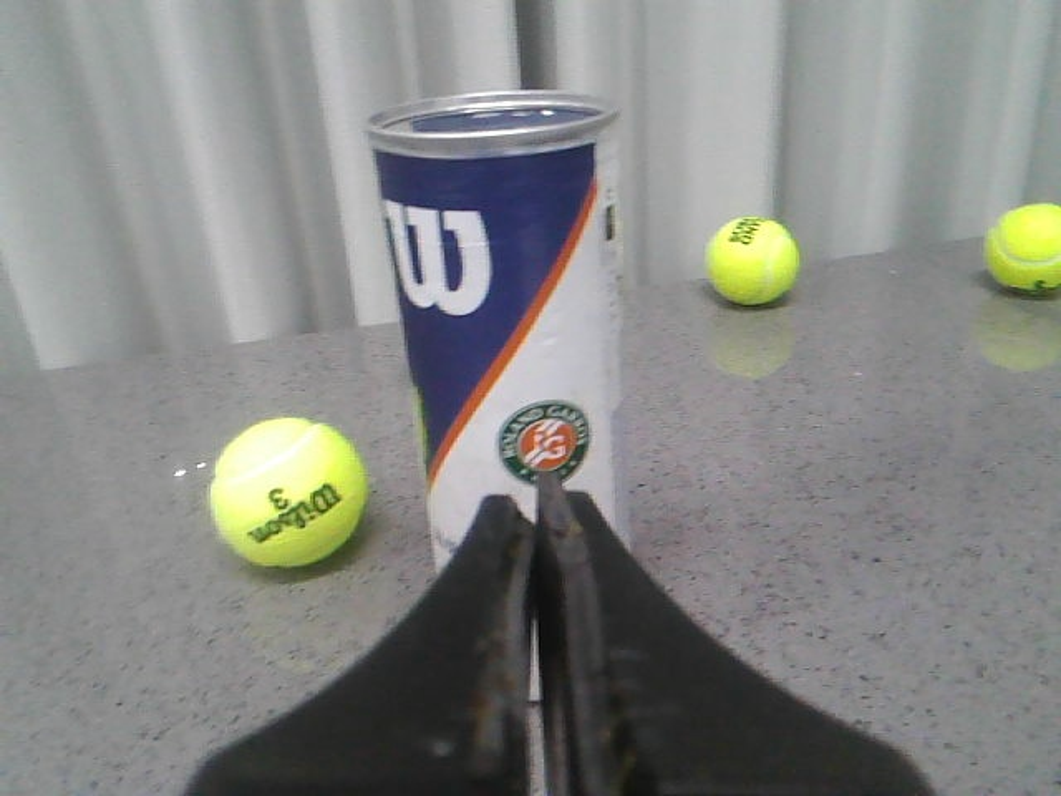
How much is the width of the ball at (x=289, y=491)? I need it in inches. 2.7 inches
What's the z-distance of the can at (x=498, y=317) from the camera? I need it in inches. 8.9 inches
